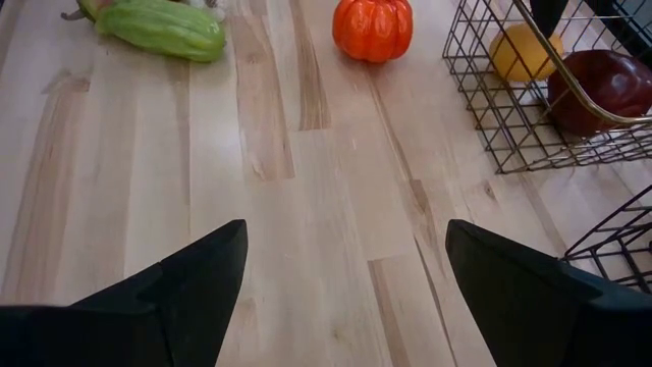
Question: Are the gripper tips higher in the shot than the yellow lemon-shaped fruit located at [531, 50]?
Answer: No

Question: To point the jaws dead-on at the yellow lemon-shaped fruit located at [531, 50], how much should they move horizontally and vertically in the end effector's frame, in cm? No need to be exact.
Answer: Right by 17 centimeters / up by 6 centimeters

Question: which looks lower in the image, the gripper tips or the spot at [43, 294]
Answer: The spot at [43, 294]

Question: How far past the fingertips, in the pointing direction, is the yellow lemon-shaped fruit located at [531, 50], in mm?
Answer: Approximately 220 millimeters

